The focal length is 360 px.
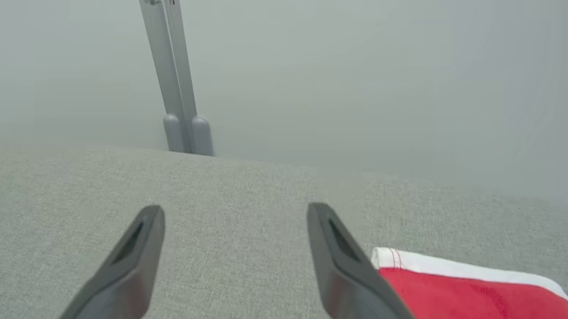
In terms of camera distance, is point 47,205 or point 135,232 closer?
point 135,232

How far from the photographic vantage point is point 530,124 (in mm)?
677

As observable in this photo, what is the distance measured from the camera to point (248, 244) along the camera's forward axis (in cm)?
35.1

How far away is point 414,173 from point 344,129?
0.171 metres

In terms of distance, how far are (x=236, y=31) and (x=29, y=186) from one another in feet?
1.406

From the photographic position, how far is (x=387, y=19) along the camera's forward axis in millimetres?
609

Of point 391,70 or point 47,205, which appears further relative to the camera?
point 391,70

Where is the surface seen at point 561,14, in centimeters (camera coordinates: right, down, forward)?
(38.3, -20.1, 57.2)

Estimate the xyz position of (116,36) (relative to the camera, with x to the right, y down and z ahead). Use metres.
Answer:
(-0.336, -0.248, 0.694)

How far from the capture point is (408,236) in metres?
0.375

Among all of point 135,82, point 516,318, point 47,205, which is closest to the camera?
point 516,318

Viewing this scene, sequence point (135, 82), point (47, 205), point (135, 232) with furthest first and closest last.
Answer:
point (135, 82) > point (47, 205) > point (135, 232)

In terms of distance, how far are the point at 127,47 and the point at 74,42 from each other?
0.415 feet

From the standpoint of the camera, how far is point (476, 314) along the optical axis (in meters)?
0.276

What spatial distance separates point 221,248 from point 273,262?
5.3cm

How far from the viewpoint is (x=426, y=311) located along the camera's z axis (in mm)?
265

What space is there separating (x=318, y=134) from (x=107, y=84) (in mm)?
475

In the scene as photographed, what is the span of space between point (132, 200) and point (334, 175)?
246mm

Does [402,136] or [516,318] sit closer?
[516,318]

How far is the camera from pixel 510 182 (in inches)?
29.50

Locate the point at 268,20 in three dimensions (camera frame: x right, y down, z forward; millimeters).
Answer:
(-29, -236, 635)

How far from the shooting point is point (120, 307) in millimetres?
71

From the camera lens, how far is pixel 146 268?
8.3 cm
